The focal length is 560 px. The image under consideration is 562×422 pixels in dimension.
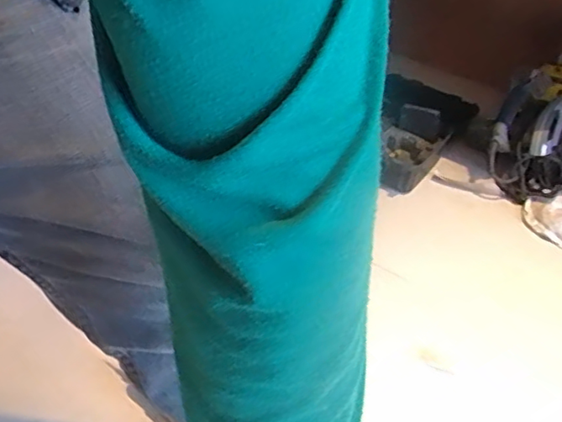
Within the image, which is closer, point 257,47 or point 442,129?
point 257,47

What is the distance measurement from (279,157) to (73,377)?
797mm

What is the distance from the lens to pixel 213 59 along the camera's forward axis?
0.511ft

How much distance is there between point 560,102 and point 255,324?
1.49 meters

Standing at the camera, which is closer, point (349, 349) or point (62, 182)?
point (349, 349)

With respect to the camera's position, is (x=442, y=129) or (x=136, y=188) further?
(x=442, y=129)

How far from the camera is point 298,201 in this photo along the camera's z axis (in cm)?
18.5

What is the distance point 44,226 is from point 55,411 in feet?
1.75

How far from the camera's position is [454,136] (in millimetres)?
1463

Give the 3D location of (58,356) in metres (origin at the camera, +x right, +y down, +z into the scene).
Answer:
(-0.346, 0.227, 0.881)

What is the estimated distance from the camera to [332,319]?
0.21 metres

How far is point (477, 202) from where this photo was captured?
1401 mm

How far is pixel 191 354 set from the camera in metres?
0.25

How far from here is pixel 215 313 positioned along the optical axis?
22.0 centimetres

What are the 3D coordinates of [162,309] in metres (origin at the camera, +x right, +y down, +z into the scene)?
(-0.094, 0.079, 0.450)

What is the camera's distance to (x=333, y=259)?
0.649 feet

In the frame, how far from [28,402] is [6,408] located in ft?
0.10

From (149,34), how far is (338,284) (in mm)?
106

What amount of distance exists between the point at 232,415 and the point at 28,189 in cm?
22.0

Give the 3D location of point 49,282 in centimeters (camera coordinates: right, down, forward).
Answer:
(-18.1, 5.6, 44.3)

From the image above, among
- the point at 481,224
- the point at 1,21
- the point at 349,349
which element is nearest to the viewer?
the point at 349,349

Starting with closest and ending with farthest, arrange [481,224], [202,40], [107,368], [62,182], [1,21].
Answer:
[202,40], [1,21], [62,182], [107,368], [481,224]

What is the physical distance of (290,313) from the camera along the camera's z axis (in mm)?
203
